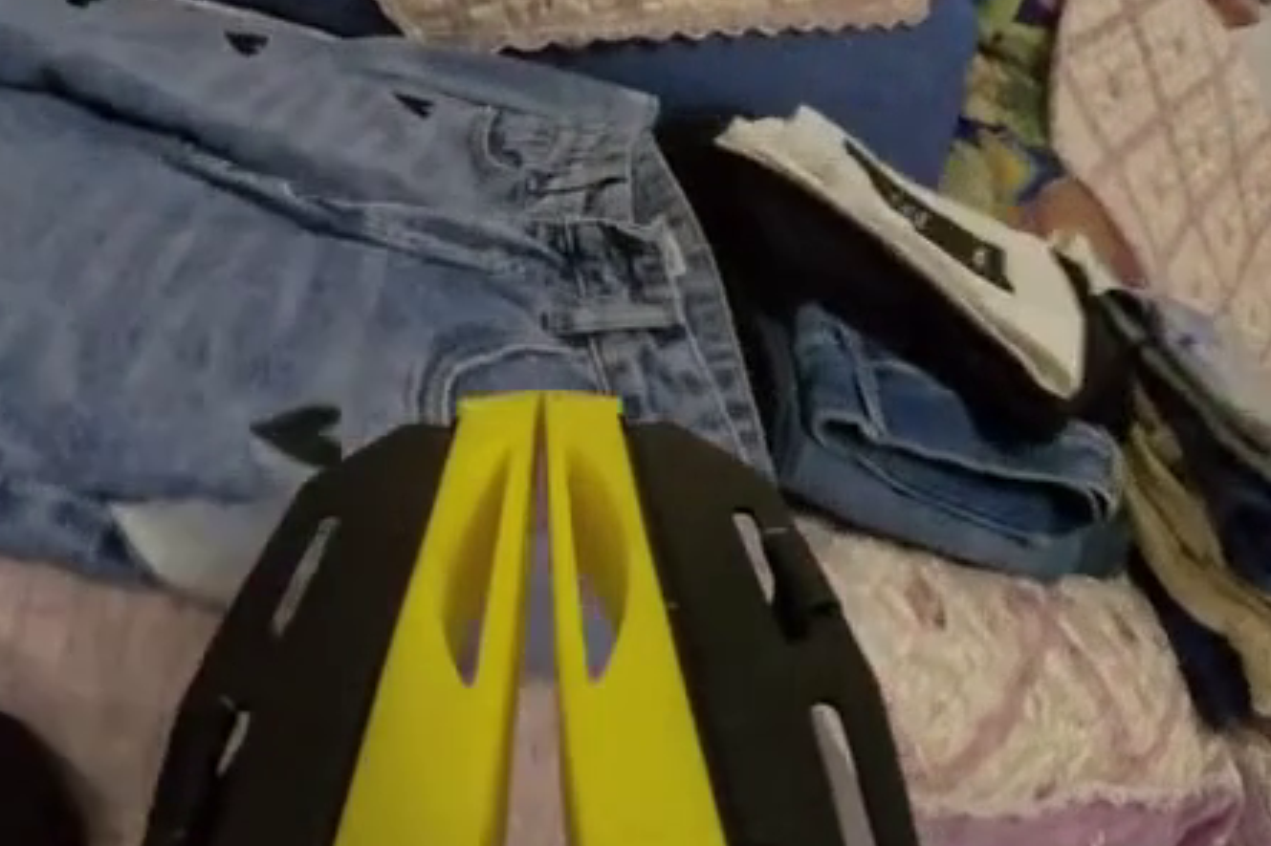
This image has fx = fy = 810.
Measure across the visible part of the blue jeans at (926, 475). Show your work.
Actual size ≈ 11.6 cm
Edge pixels: (899, 540), (959, 400)
Apparent size = √((959 − 899)² + (540 − 400)²) = 152 px
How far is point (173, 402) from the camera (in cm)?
38.4
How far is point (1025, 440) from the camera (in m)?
0.583
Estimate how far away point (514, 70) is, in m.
0.921
